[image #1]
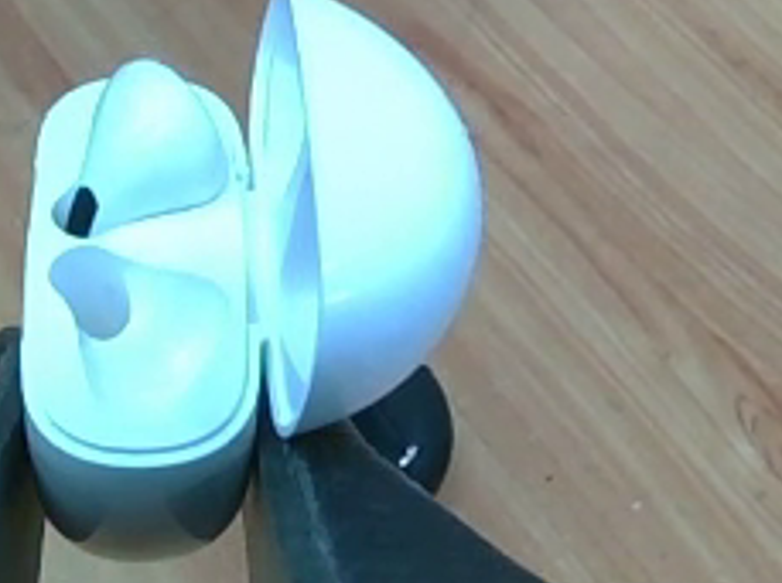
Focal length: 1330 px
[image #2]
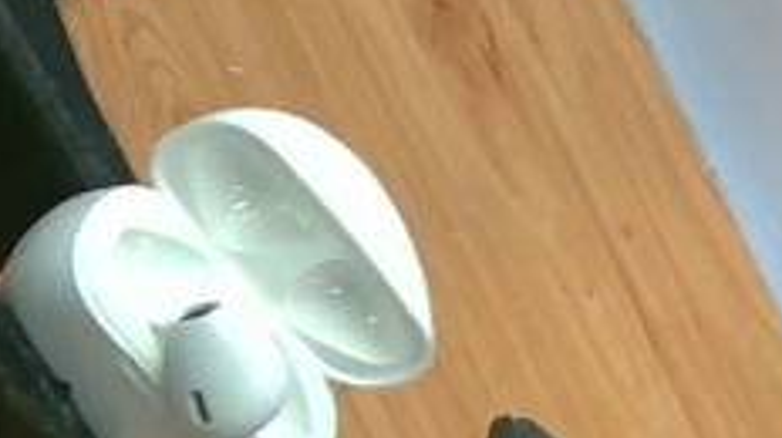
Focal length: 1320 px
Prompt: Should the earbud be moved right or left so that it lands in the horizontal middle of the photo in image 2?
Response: right

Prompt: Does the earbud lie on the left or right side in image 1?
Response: left

